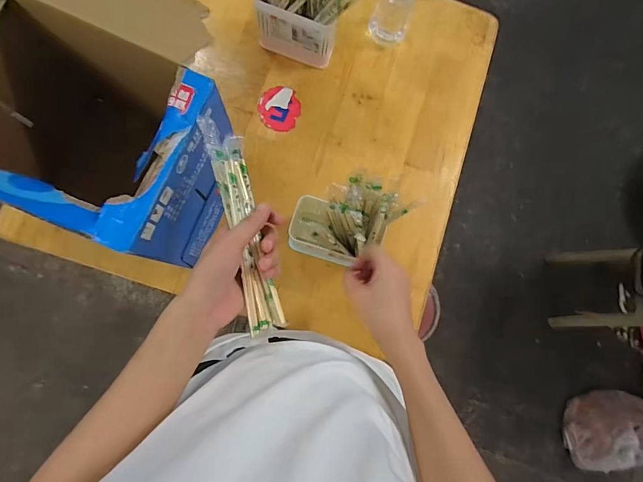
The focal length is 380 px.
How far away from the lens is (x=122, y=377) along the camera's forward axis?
0.355 metres

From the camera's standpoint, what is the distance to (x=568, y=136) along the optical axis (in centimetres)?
151.5

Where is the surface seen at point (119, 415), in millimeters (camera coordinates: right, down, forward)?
(-178, 154, 340)

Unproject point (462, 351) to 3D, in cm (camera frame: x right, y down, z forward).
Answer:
(54.4, 42.5, 144.5)

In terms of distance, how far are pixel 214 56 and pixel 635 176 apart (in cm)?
163.7

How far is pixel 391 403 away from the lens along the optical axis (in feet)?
1.518

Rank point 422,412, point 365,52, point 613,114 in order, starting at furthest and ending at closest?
point 613,114, point 365,52, point 422,412

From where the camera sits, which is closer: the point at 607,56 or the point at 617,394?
the point at 617,394

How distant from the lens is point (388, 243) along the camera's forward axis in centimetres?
73.0

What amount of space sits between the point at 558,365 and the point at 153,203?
1.520 m

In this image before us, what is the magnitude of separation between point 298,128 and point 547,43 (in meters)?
1.474

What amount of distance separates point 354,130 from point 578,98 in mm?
1318

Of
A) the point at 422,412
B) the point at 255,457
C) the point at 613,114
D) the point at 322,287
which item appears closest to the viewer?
the point at 255,457

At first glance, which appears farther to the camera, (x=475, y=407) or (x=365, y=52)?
(x=475, y=407)

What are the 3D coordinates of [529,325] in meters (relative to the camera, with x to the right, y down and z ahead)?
(0.804, 0.327, 1.445)

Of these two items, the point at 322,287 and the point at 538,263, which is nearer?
the point at 322,287

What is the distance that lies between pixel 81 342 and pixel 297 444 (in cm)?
140.2

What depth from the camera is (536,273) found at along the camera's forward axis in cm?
148.3

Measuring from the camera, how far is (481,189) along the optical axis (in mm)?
1452

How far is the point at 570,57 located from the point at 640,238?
79.8 centimetres

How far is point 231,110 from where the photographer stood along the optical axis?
74.8 cm

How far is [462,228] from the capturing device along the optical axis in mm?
1465

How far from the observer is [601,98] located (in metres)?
1.507
